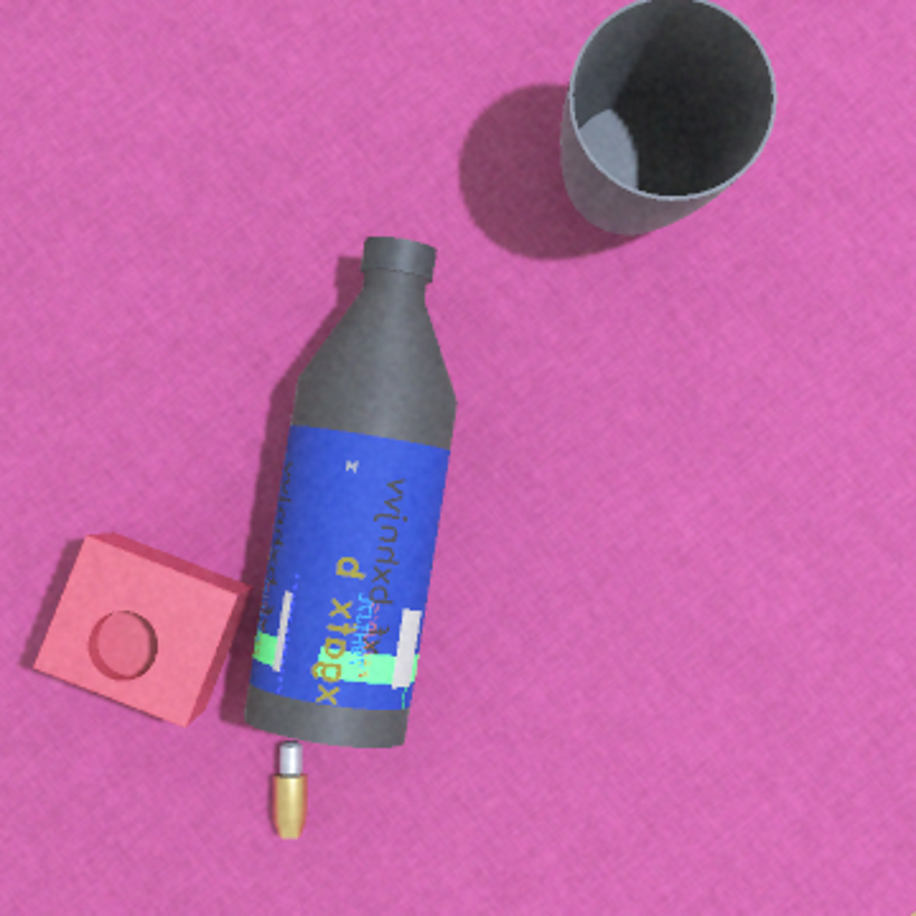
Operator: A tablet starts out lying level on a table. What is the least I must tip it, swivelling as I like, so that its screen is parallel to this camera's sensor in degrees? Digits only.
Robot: 2
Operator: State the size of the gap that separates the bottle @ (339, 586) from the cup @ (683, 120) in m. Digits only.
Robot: 0.060
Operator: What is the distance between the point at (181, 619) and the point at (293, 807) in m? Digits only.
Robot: 0.098
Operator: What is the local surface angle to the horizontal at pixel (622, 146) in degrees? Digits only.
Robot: 0
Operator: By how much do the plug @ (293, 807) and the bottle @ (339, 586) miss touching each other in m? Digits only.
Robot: 0.012
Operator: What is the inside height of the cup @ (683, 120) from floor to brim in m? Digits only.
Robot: 0.105
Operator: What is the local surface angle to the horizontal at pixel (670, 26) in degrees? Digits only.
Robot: 88
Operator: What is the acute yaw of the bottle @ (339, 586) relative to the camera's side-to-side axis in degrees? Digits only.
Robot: 81
